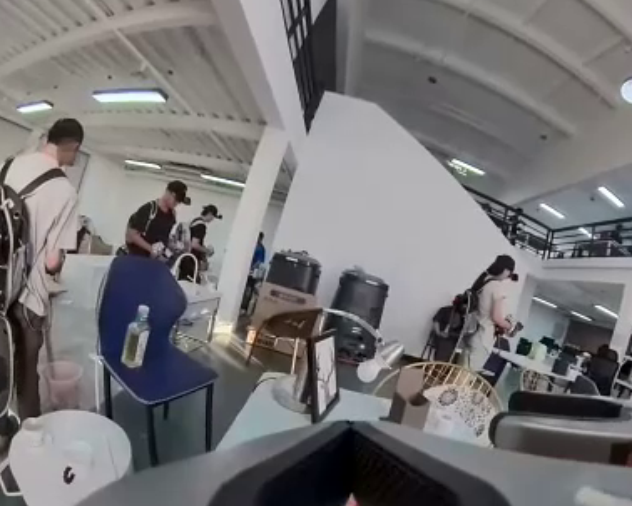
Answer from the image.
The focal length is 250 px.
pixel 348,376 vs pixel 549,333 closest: pixel 348,376
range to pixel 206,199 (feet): 15.6
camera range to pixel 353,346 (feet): 8.5
